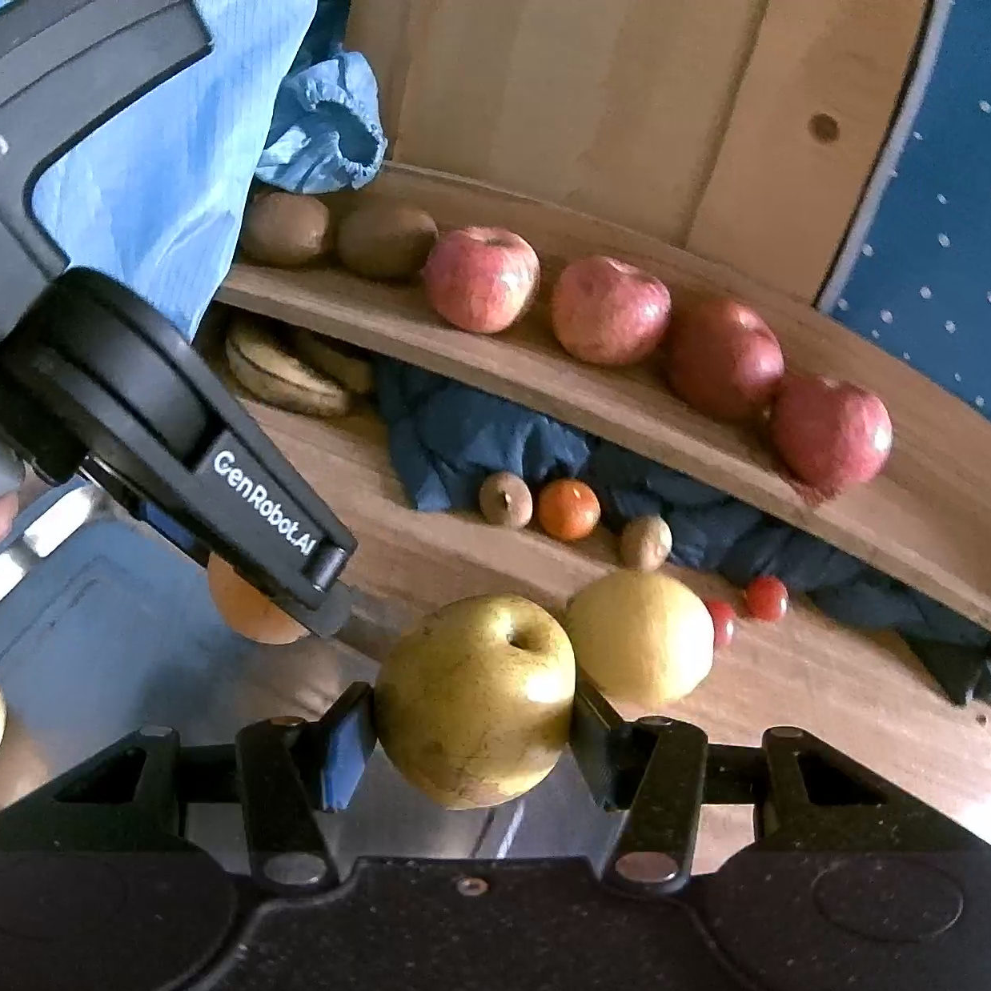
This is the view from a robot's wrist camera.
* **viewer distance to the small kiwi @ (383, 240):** 13 inches
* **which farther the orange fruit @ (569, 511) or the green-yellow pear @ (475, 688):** The orange fruit
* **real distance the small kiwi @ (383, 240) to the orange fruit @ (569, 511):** 8 inches
